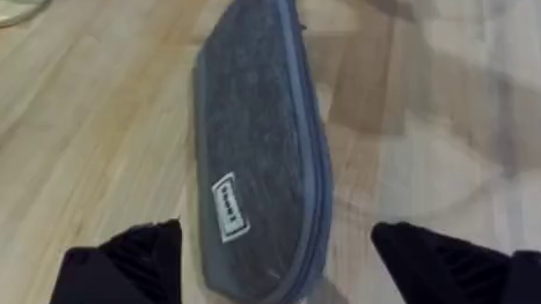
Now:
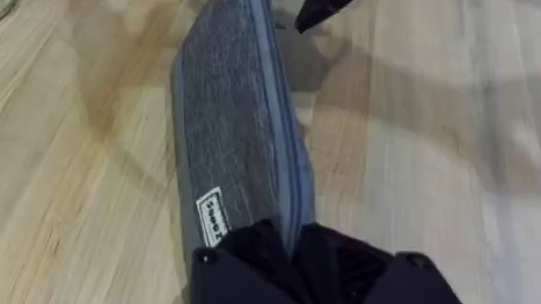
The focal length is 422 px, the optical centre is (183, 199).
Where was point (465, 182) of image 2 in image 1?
[478, 180]
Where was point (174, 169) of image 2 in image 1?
[193, 159]
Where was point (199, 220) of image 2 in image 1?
[214, 204]
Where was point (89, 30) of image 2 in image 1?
[117, 27]
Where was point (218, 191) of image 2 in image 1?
[231, 176]
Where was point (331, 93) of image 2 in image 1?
[348, 91]
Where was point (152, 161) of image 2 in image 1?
[172, 150]
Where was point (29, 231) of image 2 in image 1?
[55, 211]
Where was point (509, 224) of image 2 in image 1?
[521, 223]
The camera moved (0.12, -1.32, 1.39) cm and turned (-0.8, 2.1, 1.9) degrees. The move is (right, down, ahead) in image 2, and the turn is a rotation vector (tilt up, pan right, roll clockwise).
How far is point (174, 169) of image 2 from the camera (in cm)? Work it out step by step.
Match in image 1: (193, 159)
Lens distortion: small
With the camera's turn undone = (193, 159) rotated by (0.8, -2.1, -1.9) degrees = (176, 153)
Shift in y = 153 - 169 = -16 px
Pixels from centre = 153 - 199 = -46 px
Depth = (focal length * move down - pixels from centre * move ahead) / shift = (422 * (-1.32) - (-46) * 1.39) / (-16) = (-557.04 - (-63.94)) / (-16) = -493.1 / (-16) = 30.8 cm
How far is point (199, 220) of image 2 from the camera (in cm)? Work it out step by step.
Match in image 1: (214, 204)
Lens distortion: small
With the camera's turn undone = (214, 204) rotated by (0.8, -2.1, -1.9) degrees = (199, 197)
Shift in y = 197 - 220 = -23 px
Pixels from centre = 197 - 199 = -2 px
Depth = (focal length * move down - pixels from centre * move ahead) / shift = (422 * (-1.32) - (-2) * 1.39) / (-23) = (-557.04 - (-2.78)) / (-23) = -554.26 / (-23) = 24.1 cm
